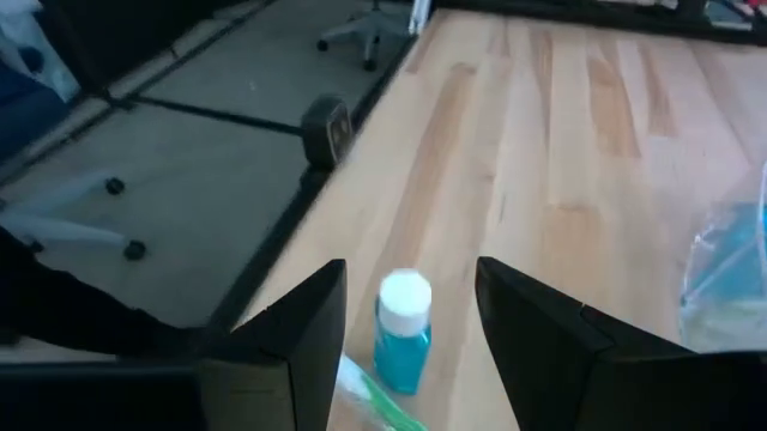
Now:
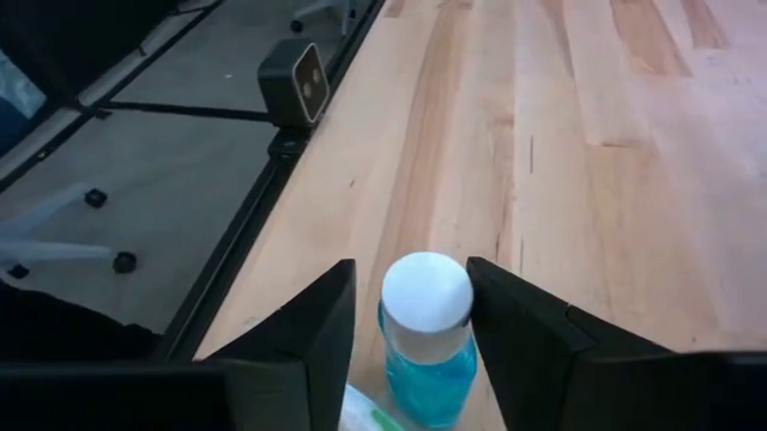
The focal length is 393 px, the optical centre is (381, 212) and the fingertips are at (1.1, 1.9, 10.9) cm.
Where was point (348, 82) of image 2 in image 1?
[367, 129]
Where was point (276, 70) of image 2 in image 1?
[317, 122]
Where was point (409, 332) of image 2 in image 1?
[394, 314]
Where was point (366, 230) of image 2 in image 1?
[368, 252]
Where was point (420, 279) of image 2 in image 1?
[404, 290]
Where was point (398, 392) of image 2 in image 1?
[381, 360]
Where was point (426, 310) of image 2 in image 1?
[404, 304]
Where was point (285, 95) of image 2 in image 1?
[320, 140]
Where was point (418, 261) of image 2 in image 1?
[403, 278]
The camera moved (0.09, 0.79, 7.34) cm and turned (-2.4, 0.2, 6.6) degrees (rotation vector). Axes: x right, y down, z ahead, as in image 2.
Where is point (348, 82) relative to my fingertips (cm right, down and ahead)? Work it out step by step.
Match in image 1: (367, 129)
Lens distortion: small
Corrected for the turn = (367, 129) rotated by (2.4, -0.2, -6.6) degrees = (355, 114)
Parallax in y = 114 - 82 = 32 px
Pixels from centre = 114 - 212 = -98 px
Depth = (focal length × move down - pixels from centre × move ahead) / parallax = (393 × 0.79 - (-98) × 7.34) / 32 = (310.47 - (-719.32)) / 32 = 1029.79 / 32 = 32.2 cm
Right of the camera = (x - centre x) × depth / focal length = (348 - 381) × 32.2 / 393 = -2.7 cm
Down from the camera = (y - centre y) × depth / focal length = (82 - 212) × 32.2 / 393 = -10.7 cm
Offset = (right, down, depth) - fingertips = (-2.7, -10.7, 32.2) - (1.1, 1.9, 10.9) = (-3.8, -12.6, 21.3) cm
Between the fingers? no
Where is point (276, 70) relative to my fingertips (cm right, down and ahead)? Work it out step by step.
Match in image 1: (317, 122)
Lens distortion: small
Corrected for the turn = (317, 122) rotated by (2.4, -0.2, -6.6) degrees = (304, 113)
Parallax in y = 113 - 70 = 43 px
Pixels from centre = 113 - 212 = -99 px
Depth = (focal length × move down - pixels from centre × move ahead) / parallax = (393 × 0.79 - (-99) × 7.34) / 43 = (310.47 - (-726.66)) / 43 = 1037.13 / 43 = 24.1 cm
Right of the camera ≈ -6.5 cm
Down from the camera ≈ -8.9 cm
Offset = (right, down, depth) - fingertips = (-6.5, -8.9, 24.1) - (1.1, 1.9, 10.9) = (-7.6, -10.8, 13.2) cm
Between the fingers? no
